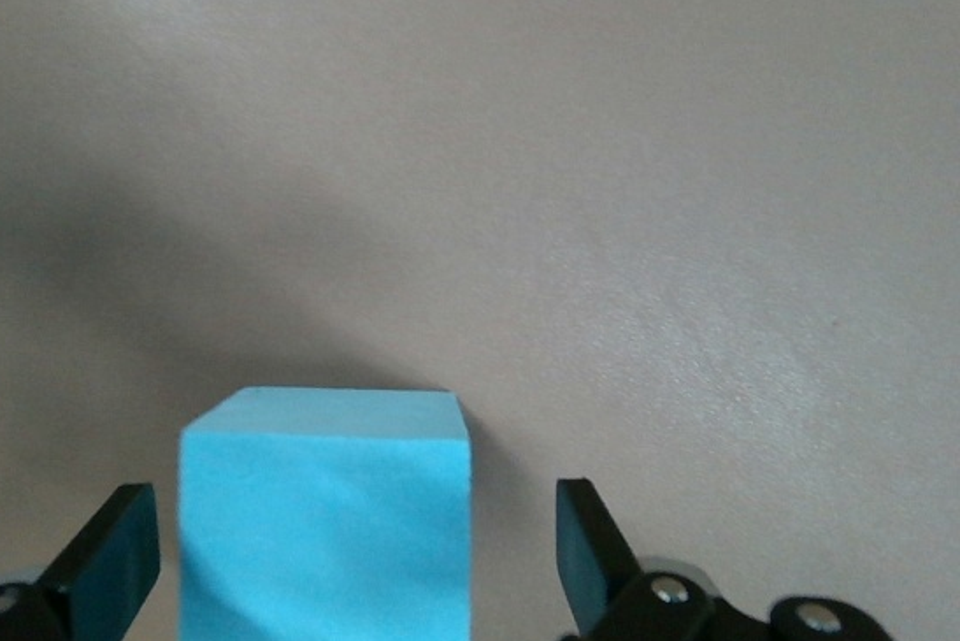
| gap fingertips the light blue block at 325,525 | 31 mm |
